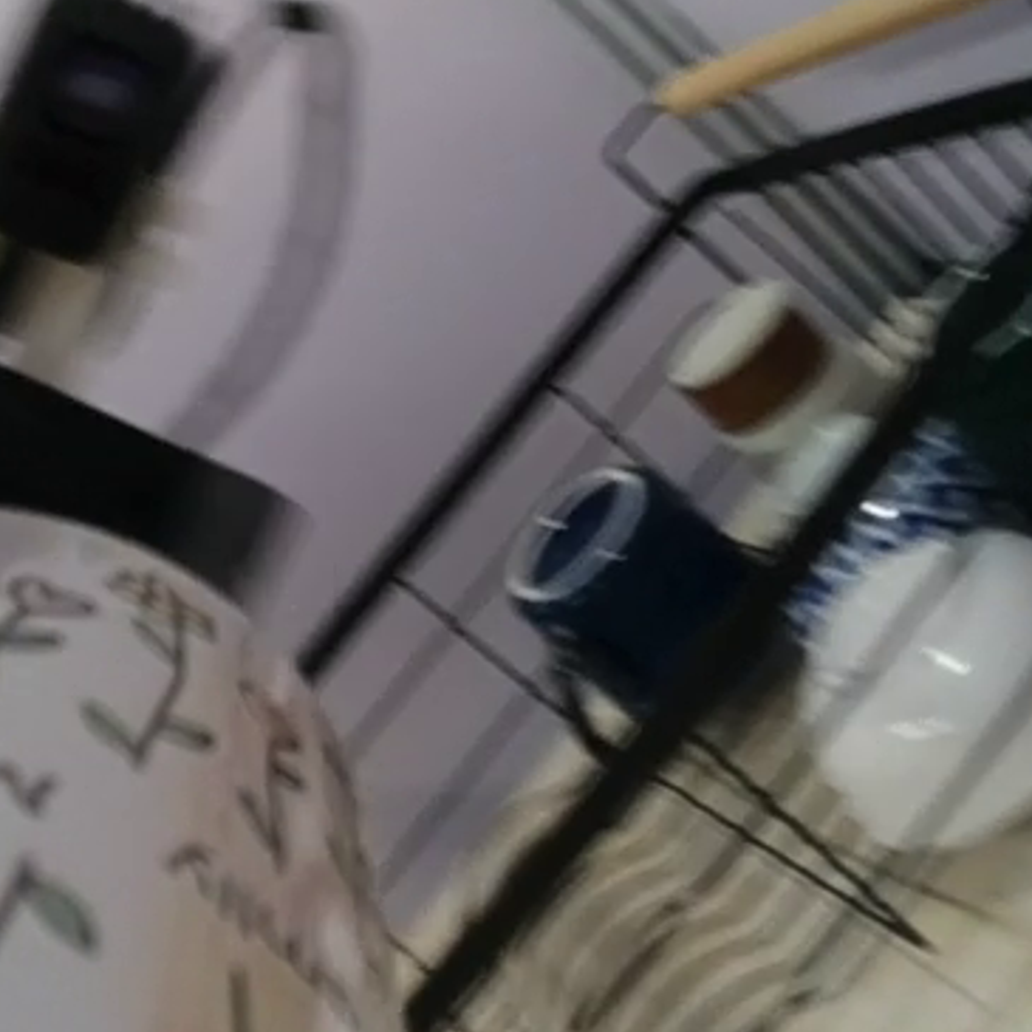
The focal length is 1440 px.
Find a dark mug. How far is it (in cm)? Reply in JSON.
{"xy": [620, 569], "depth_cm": 56.8}
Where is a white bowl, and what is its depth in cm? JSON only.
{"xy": [974, 668], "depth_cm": 40.0}
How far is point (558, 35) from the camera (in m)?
0.757
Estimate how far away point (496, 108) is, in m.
0.751
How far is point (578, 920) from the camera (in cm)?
61.4
